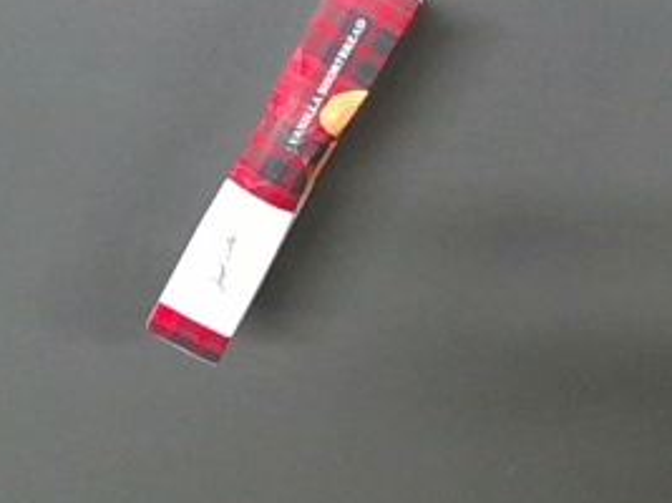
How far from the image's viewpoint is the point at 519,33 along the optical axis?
52.9cm

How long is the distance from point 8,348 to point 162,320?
0.124m

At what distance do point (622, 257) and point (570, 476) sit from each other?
14.4 cm

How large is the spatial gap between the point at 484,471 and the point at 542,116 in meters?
0.222

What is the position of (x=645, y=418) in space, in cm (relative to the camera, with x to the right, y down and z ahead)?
(19.0, 10.2, 59.2)

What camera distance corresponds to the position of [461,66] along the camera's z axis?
535 millimetres

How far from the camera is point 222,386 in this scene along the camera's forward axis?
1.953 feet

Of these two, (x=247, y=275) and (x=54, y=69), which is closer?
(x=247, y=275)

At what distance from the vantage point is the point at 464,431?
23.51 inches

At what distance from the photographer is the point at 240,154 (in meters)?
0.550

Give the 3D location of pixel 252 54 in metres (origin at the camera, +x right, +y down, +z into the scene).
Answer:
(-0.045, -0.109, 0.537)

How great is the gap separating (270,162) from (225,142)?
3.41 inches

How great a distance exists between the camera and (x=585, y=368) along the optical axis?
0.583m

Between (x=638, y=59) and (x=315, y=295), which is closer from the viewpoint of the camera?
(x=638, y=59)

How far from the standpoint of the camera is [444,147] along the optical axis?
0.548 m

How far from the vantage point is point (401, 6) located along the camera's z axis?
0.459m

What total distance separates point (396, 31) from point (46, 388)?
1.009ft

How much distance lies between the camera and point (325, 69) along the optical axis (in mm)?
464

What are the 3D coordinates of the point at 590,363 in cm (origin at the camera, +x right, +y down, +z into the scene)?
(15.3, 6.7, 58.2)

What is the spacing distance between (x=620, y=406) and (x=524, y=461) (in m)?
0.068
